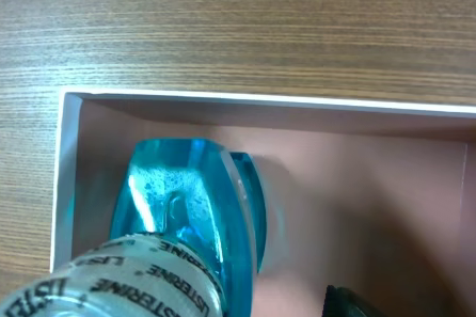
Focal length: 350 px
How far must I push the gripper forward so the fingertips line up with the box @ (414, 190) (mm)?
roughly 107 millimetres
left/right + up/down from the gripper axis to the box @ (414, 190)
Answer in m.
right by 0.113 metres, down by 0.020 metres
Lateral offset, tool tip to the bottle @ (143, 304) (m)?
left by 0.010 metres
